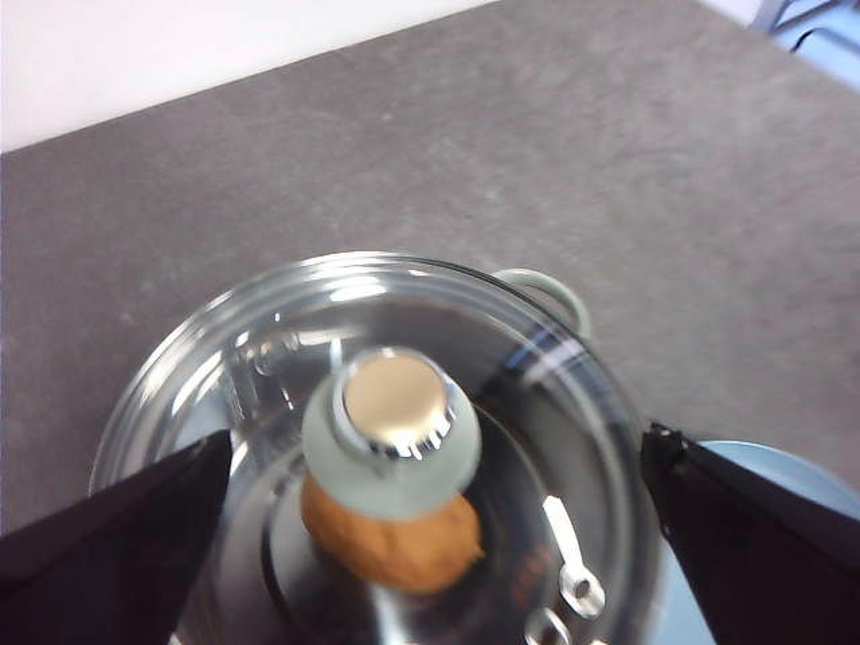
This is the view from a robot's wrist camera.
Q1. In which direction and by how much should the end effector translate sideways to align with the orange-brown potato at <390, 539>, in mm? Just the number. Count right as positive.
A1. -23

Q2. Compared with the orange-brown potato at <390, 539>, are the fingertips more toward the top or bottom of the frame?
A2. top

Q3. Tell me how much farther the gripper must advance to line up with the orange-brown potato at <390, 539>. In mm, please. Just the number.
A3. 119

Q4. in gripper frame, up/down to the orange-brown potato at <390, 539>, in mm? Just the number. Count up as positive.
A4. -124

